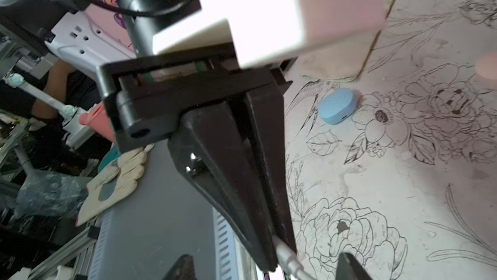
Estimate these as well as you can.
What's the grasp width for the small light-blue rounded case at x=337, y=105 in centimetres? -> 4.3
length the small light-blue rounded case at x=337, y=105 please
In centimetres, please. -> 6.6
